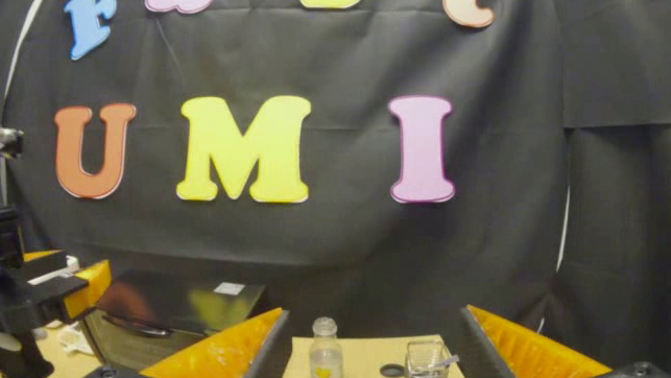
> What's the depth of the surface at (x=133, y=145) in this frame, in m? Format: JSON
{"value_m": 0.746}
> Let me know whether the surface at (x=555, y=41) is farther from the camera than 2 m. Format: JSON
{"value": false}
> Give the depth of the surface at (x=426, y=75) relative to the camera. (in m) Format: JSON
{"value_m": 0.805}
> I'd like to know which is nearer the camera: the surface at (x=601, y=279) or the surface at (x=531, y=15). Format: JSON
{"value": "surface at (x=601, y=279)"}
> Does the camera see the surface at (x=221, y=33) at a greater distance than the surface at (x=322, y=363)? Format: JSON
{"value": true}
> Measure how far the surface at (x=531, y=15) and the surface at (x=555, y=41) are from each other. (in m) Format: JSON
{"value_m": 0.129}
